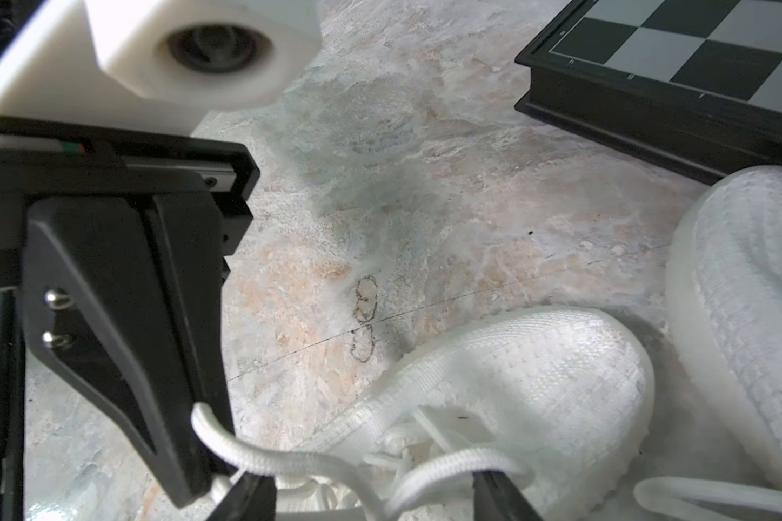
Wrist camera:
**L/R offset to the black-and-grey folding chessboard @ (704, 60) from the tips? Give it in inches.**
right: 7.1 inches

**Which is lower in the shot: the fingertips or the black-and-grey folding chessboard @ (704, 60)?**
the fingertips

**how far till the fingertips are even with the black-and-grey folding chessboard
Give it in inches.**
6.3 inches

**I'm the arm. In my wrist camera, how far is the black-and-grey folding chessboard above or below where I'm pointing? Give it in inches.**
up: 3.8 inches

